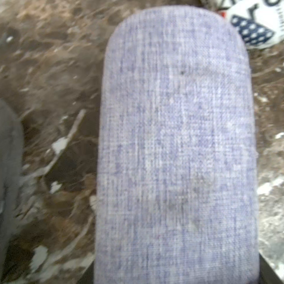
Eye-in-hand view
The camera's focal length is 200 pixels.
What's the distance to the spot at (279, 87) from the camera position? Tell me briefly. -> Around 12.6cm.
The purple eyeglass case at (177, 153) is how far from the camera? Tell me briefly. -> About 6.6cm from the camera.
The spot at (113, 266) or the spot at (31, 72): which one is farther away from the camera? Tell me briefly. -> the spot at (31, 72)
How far does the spot at (279, 87) sit from the purple eyeglass case at (177, 153)? Tell me briefly. -> Close to 11.2cm.
Looking at this photo, what's the depth of the spot at (22, 269)? Tell me briefly. -> I'd estimate 11.7cm.
For this image, determine the depth of the spot at (276, 47). Tell me briefly. -> The spot at (276, 47) sits about 13.1cm away.
